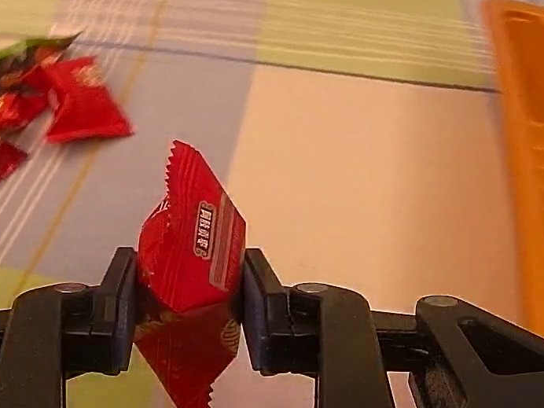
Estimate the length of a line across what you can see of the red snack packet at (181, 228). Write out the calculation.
Physical size ≈ 2.1 cm
Edges: (149, 216), (241, 250)
Size in pixels = √((241 - 149)² + (250 - 216)²) = 98 px
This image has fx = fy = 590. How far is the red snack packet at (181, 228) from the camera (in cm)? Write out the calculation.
Distance = focal length · physical size / size in pixels = 590 · 2.1 / 98 = 12.6 cm
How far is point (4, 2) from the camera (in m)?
0.435
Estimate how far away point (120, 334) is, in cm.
9.2
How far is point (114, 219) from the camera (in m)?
0.276
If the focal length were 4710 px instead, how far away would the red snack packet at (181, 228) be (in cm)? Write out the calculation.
Distance = focal length · physical size / size in pixels = 4710 · 2.1 / 98 = 100.9 cm
